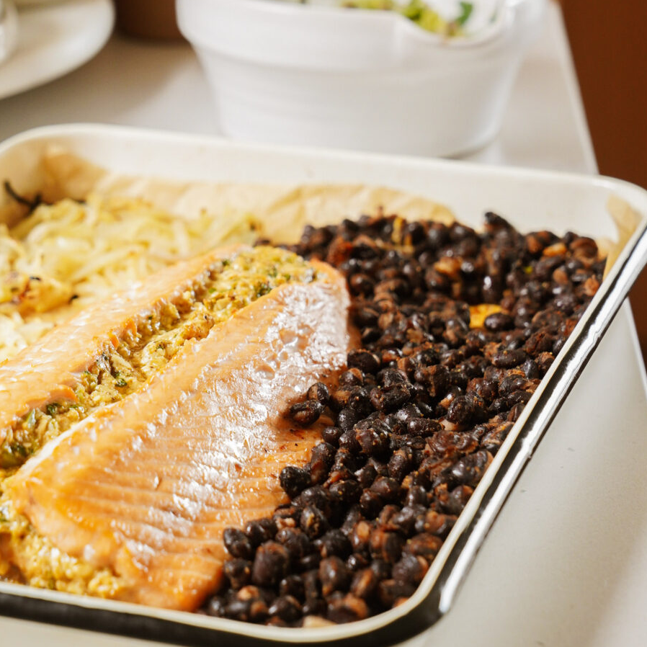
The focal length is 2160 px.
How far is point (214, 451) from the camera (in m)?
0.744
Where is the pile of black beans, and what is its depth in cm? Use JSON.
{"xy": [404, 411], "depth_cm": 76.1}
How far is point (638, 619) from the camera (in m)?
0.707
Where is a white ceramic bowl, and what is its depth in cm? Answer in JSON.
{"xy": [356, 45], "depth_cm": 100.3}
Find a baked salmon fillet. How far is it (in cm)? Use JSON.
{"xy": [109, 436], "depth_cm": 72.8}
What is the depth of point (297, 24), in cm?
100.6
